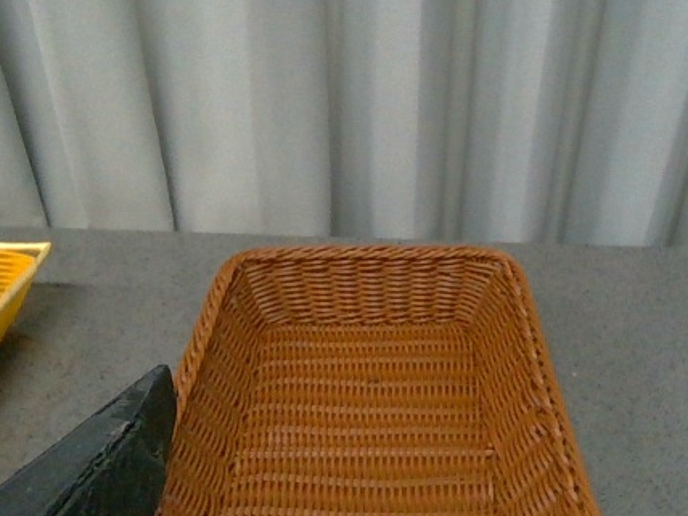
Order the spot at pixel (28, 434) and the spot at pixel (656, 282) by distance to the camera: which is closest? spot at pixel (28, 434)
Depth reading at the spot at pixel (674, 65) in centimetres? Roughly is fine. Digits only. 58
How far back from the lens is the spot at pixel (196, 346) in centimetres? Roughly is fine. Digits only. 45
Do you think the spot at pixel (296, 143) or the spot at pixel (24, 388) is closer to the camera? spot at pixel (24, 388)
